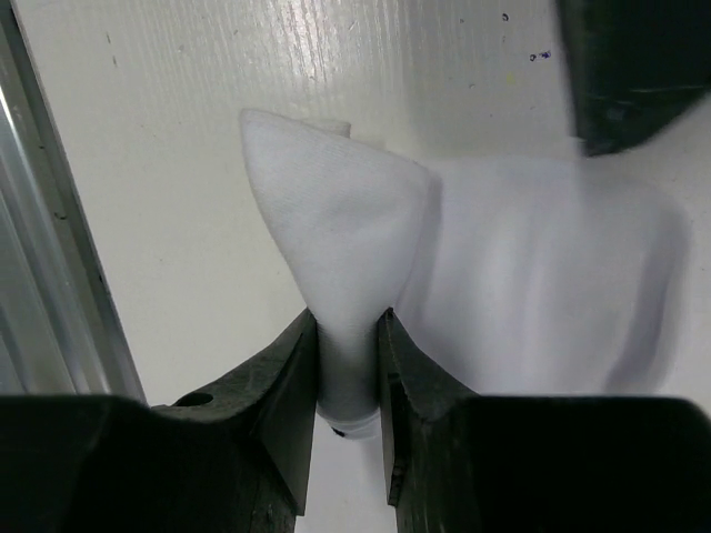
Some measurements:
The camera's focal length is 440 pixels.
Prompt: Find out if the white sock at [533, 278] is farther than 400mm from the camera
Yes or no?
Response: no

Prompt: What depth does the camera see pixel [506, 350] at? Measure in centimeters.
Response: 16.0

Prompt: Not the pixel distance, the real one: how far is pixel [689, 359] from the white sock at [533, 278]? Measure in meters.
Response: 0.063

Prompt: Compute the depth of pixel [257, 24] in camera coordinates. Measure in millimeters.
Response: 147

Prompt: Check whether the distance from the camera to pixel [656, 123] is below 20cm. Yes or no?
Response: yes

